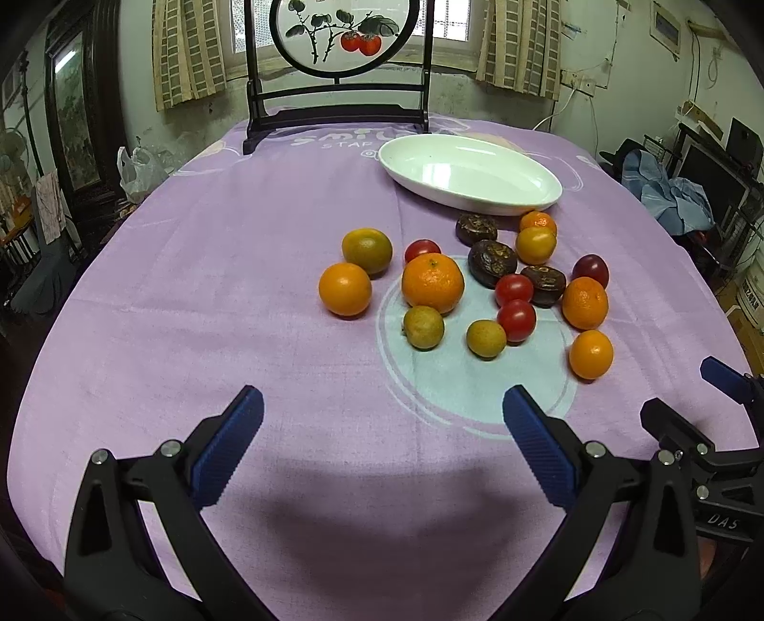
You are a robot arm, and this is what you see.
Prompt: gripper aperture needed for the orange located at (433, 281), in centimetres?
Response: 4.5 centimetres or so.

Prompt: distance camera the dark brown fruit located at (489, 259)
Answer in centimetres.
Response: Somewhere near 23.1 centimetres.

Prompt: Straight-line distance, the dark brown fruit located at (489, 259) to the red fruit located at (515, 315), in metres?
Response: The distance is about 0.061 metres.

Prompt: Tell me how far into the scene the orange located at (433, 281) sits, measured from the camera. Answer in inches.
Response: 7.8 inches from the camera.

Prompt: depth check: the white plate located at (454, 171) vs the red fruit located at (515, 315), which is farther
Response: The white plate is further away.

